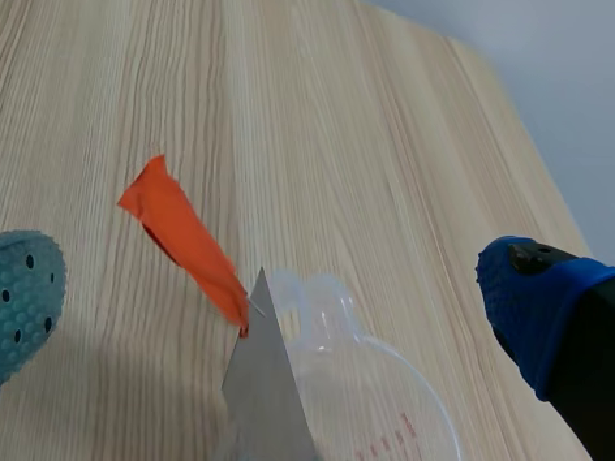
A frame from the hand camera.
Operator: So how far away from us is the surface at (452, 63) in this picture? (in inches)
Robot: approx. 25.4 inches
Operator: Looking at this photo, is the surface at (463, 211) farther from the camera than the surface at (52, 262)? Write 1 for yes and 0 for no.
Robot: 1
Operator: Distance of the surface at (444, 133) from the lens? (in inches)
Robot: approx. 21.0 inches
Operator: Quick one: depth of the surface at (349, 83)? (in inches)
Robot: approx. 19.8 inches
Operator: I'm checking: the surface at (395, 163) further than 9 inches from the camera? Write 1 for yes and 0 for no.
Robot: 1
